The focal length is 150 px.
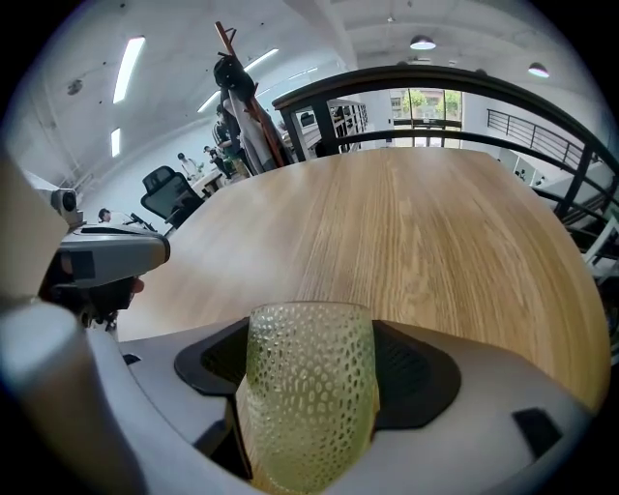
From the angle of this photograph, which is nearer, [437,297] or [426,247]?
[437,297]

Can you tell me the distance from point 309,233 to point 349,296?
0.358 feet

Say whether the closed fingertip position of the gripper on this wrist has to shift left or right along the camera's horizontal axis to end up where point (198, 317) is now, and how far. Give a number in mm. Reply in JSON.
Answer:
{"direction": "left", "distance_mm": 153}

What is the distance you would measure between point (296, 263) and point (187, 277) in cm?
24.4

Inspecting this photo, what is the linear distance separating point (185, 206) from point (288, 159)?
1150 mm

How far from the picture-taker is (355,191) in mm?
242

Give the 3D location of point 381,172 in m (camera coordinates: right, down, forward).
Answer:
(0.144, -0.159, 0.263)

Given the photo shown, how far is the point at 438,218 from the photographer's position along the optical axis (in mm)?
150

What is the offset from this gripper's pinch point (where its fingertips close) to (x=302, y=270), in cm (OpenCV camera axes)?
(-0.4, -2.9, 6.1)

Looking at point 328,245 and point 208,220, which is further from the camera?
point 208,220

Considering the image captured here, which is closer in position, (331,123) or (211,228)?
(211,228)

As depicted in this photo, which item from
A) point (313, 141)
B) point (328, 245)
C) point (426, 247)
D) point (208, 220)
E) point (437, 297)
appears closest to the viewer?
point (437, 297)

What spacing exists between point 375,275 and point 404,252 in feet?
0.14

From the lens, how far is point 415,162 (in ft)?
0.84

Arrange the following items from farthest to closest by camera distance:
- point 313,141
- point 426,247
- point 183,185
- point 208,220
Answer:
point 183,185 > point 313,141 > point 208,220 > point 426,247

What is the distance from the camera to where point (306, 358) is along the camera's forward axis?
61 millimetres

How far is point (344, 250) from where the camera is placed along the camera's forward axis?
0.17 metres

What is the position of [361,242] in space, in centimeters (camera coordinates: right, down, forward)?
(5.9, -0.9, 16.7)

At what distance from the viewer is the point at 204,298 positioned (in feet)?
0.61

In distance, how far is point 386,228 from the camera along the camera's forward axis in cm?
16.7

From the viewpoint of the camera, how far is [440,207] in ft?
0.52

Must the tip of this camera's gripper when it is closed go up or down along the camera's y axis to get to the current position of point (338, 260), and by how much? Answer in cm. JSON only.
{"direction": "up", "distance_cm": 4.1}

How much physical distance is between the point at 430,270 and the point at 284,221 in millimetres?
217

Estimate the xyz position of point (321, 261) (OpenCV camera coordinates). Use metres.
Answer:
(0.012, 0.014, 0.167)

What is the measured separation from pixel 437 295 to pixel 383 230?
94 mm

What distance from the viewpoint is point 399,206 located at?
185 millimetres

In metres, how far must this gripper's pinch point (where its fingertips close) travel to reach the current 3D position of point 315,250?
0.09
